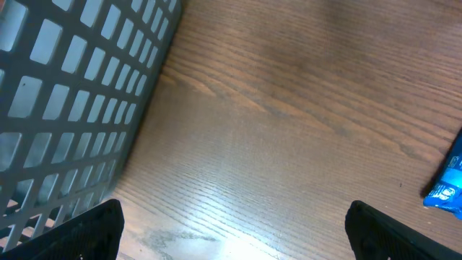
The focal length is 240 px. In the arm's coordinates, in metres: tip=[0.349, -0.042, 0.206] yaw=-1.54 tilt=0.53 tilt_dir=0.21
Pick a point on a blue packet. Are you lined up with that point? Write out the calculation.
Blue packet: pixel (443, 198)
Going straight down, the gripper lands at: (248, 166)
Error right in the image ≈ 0.225 m
Error up in the image ≈ -0.030 m
Image right, in the arm's axes = (cos(yaw), sin(yaw)) = (cos(-1.54), sin(-1.54)) = (0.031, -1.000)
Image up, in the arm's axes = (-sin(yaw), cos(yaw)) = (1.000, 0.031)
Move = error right * image right + error up * image up = 0.225 * (0.031, -1.000) + (-0.030) * (1.000, 0.031) = (-0.023, -0.226) m
Target = tip + move = (0.349, -0.042) + (-0.023, -0.226) = (0.326, -0.268) m
Distance to move = sqrt((-0.023)^2 + (-0.226)^2) = 0.227 m
Lined up (within 0.02 m)? 0.227 >= 0.02, so no
